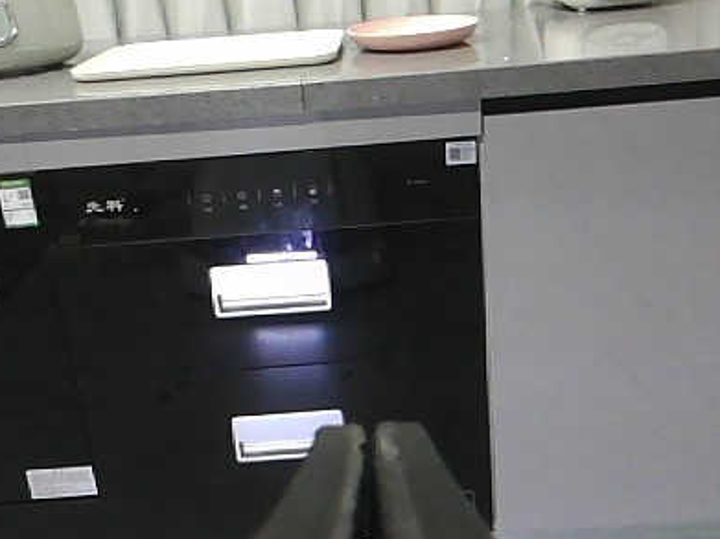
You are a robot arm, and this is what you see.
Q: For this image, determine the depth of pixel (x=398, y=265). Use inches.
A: around 49.6 inches
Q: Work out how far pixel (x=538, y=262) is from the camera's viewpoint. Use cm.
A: around 125.0 centimetres
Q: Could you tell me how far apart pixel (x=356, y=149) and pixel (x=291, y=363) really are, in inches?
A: around 13.1 inches
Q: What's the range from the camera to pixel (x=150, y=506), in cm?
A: around 141.7 centimetres
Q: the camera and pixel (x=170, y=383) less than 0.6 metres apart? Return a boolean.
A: false
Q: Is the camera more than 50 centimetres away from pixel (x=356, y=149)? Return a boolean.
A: true
